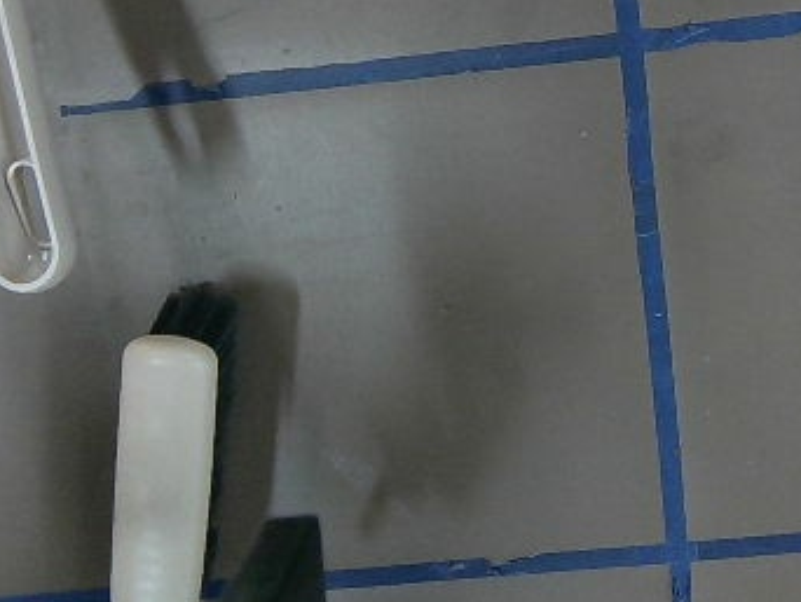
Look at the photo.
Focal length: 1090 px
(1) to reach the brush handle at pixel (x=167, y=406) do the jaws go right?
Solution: no
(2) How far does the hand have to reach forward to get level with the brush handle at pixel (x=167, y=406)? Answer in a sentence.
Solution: Moving straight along its axis, the tool tip reaches the level of the brush handle at pixel (x=167, y=406) after 27.1cm.
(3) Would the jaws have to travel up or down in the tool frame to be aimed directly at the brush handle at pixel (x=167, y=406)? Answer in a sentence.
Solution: For pointing at the brush handle at pixel (x=167, y=406), the required vertical shift in the gripper's own frame is down.
